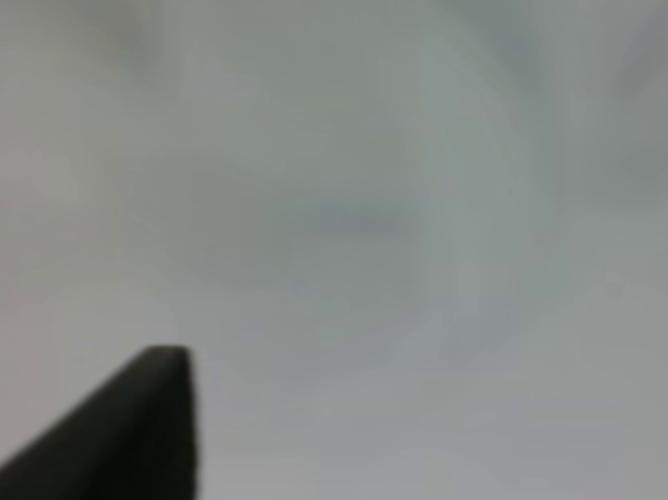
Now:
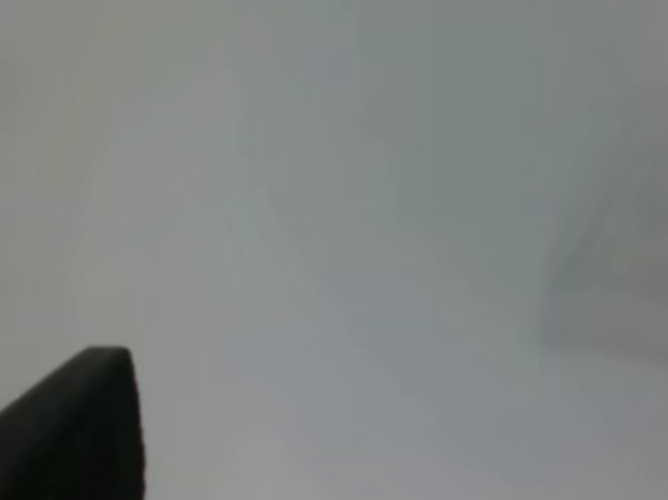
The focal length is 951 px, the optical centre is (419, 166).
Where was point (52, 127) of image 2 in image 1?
out of view
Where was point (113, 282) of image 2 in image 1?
out of view
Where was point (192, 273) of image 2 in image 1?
out of view
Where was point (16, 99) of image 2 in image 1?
out of view
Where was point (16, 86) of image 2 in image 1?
out of view
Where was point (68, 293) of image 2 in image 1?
out of view
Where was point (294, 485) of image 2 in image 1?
out of view
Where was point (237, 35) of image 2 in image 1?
out of view
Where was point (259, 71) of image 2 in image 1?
out of view
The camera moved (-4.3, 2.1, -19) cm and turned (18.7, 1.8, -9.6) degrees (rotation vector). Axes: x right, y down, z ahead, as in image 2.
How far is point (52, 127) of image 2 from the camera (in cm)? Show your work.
In image 1: out of view, so can't triangulate
Estimated depth ≈ 34.6 cm
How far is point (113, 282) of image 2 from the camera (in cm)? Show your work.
In image 1: out of view, so can't triangulate
Estimated depth ≈ 32.8 cm
